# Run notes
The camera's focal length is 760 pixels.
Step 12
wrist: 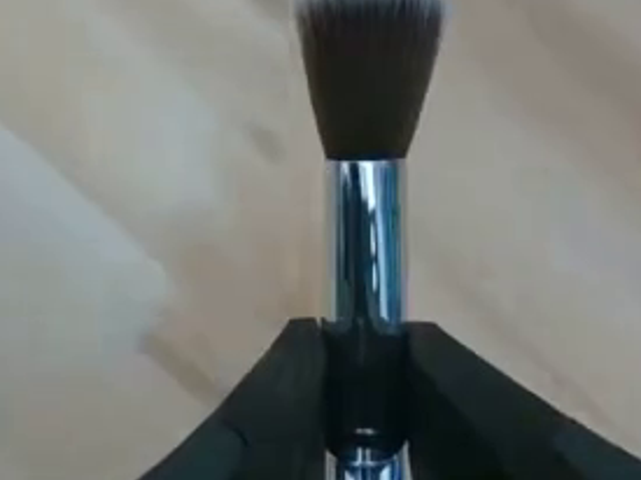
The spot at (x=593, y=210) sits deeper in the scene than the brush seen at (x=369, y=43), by 14.6 centimeters.
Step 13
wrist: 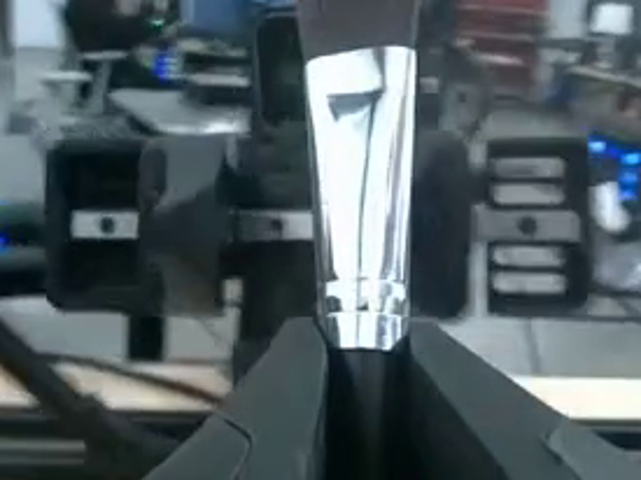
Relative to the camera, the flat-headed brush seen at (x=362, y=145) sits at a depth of 10.4 centimeters.
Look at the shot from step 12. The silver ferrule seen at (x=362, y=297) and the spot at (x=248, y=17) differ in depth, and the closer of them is the silver ferrule seen at (x=362, y=297).
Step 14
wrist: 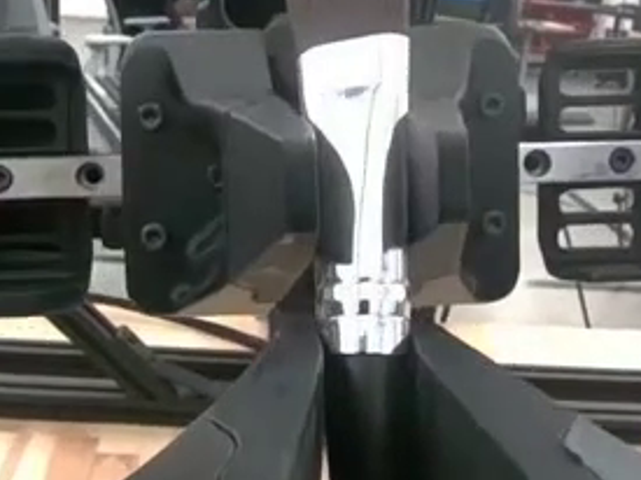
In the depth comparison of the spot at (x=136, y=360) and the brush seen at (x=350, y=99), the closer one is the brush seen at (x=350, y=99).
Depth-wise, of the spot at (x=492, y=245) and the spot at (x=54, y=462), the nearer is the spot at (x=492, y=245).
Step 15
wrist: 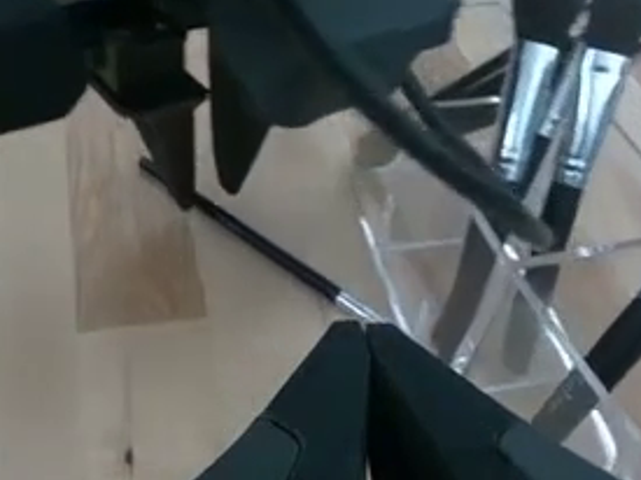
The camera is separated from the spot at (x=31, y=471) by 22.4 centimeters.
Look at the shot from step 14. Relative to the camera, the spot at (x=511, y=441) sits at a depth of 7.1 centimeters.
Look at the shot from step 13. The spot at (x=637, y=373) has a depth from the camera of 267.5 centimeters.
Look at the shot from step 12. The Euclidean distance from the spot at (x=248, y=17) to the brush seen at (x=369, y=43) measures 13.5 centimeters.
